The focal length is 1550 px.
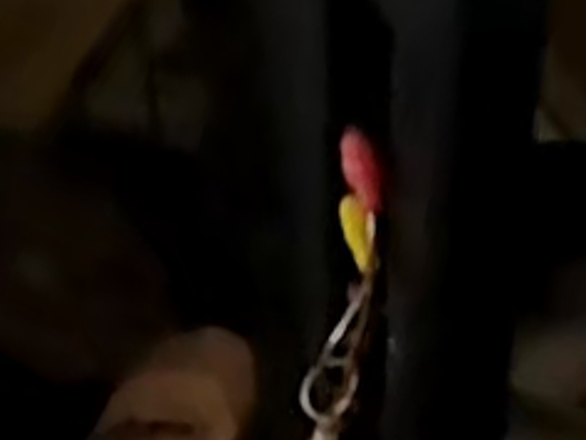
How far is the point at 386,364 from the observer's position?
1.872 ft

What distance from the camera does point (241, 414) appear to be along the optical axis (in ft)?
2.74

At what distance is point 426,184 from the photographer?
0.52m

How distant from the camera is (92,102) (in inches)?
41.20

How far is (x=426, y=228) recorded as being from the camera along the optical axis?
53.5 centimetres

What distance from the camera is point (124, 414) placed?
836 mm

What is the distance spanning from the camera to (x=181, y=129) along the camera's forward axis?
3.535 ft
